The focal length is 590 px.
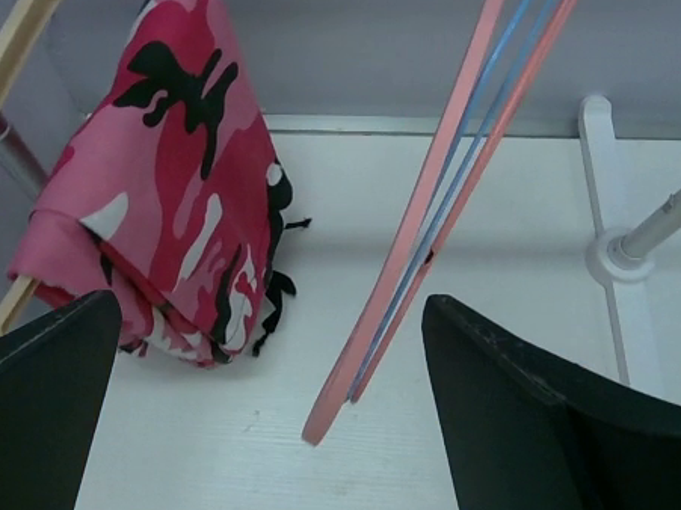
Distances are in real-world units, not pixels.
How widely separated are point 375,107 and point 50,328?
1.976ft

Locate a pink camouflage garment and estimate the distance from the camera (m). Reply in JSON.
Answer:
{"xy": [186, 198], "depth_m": 0.391}

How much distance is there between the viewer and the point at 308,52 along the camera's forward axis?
1.957 ft

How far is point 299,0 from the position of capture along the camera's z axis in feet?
1.740

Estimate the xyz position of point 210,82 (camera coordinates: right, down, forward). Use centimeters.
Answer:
(-9.1, -12.1, 40.4)

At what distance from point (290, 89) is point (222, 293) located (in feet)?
0.959

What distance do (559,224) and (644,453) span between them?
61.5 cm

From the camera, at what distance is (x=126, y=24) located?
1.780ft

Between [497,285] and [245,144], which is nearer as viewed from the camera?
[245,144]

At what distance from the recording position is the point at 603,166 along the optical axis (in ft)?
2.113

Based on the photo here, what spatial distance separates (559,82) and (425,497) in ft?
1.446

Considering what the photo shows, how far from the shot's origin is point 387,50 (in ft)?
1.943

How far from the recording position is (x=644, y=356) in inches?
22.55

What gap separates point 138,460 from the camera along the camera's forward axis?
0.538 metres

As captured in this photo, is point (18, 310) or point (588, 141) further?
point (588, 141)

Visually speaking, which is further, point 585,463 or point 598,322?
point 598,322

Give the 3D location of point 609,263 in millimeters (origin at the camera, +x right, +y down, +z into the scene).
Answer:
(261, 8, 595)

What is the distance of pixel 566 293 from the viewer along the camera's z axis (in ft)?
2.009
